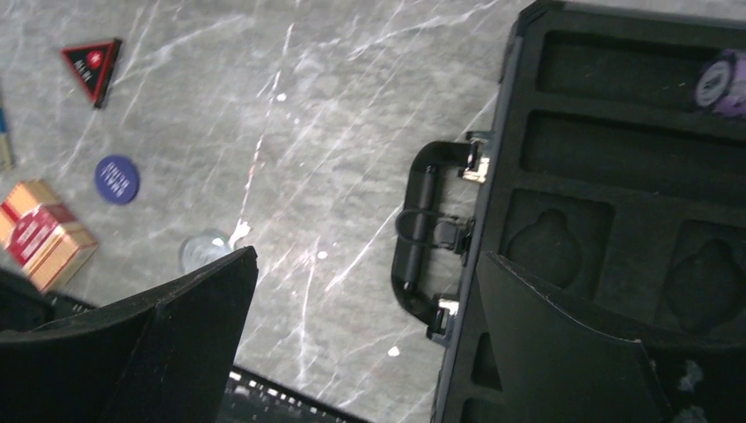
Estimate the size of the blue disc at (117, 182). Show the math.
Physical span ~ 4.7 cm
Edges: (117, 155), (117, 204)
Apparent span = 204 - 155 = 49 px
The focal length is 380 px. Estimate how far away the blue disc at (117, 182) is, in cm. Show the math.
Depth = focal length * physical span / apparent span = 380 * 4.7 / 49 = 36.4 cm
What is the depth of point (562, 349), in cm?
8.0
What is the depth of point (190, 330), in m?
0.10
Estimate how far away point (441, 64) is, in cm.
30.8
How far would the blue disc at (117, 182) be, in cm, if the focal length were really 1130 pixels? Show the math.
Depth = focal length * physical span / apparent span = 1130 * 4.7 / 49 = 108.4 cm
